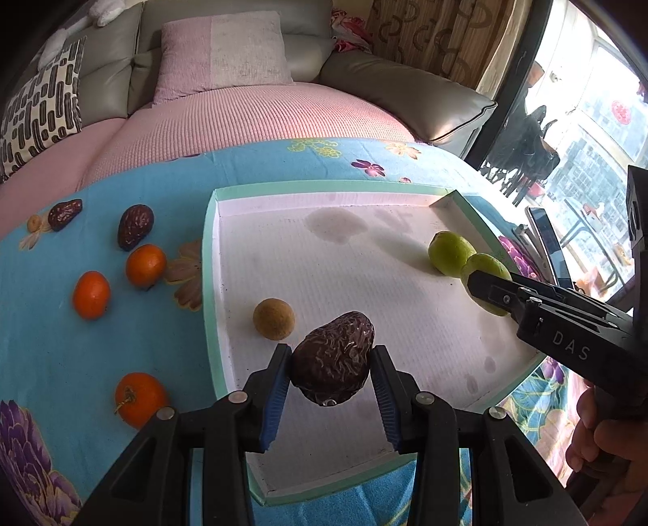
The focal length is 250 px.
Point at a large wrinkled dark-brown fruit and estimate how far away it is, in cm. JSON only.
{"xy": [329, 364], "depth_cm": 10.2}
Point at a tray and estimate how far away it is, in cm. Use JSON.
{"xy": [334, 249], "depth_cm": 21.3}
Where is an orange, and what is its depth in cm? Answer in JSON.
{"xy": [147, 261], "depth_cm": 14.8}
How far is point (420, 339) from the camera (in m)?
0.179
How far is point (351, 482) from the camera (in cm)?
9.5
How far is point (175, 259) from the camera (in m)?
0.181
